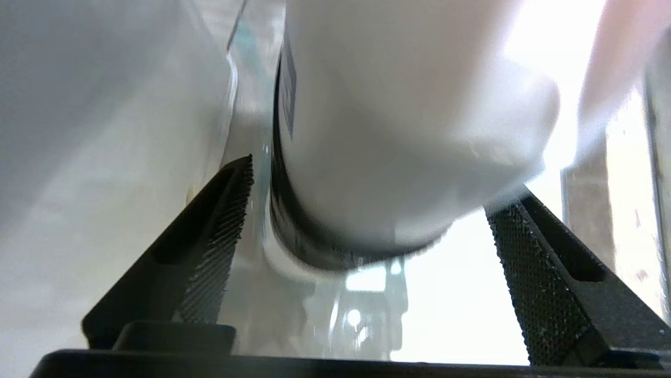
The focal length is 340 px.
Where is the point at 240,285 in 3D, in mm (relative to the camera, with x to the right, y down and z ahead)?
(-68, 68, 234)

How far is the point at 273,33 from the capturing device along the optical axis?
0.967 ft

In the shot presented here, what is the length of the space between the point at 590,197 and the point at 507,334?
143mm

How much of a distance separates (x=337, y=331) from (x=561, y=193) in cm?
25.0

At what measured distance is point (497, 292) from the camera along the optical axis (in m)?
0.274

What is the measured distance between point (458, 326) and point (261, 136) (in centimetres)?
21.4

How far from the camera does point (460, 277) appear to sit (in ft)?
0.891

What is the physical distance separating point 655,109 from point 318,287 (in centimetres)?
33.1

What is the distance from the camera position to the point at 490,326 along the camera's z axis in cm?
26.3

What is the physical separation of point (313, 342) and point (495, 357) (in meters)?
0.142

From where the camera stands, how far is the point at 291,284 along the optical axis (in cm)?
24.1

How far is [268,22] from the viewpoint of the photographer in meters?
0.296

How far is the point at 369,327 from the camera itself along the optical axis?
24.3 cm

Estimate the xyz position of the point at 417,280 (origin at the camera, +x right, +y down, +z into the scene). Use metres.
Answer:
(0.063, 0.071, 0.263)

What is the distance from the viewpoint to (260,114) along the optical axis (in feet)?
0.893

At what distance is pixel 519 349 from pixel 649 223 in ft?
0.473

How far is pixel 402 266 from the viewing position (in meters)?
0.263

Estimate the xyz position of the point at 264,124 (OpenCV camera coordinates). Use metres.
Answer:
(-0.059, -0.053, 0.274)
